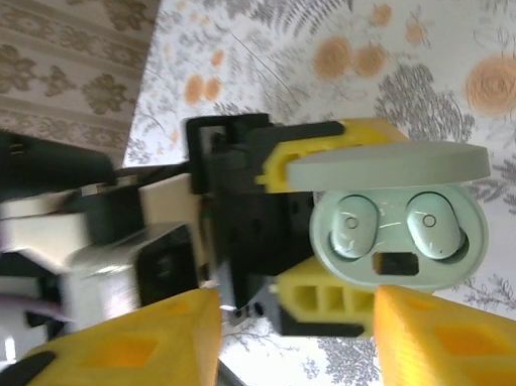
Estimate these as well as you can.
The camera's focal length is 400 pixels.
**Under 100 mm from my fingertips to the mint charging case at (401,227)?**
Yes

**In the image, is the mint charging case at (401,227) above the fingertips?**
Yes

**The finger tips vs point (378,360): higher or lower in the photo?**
Higher

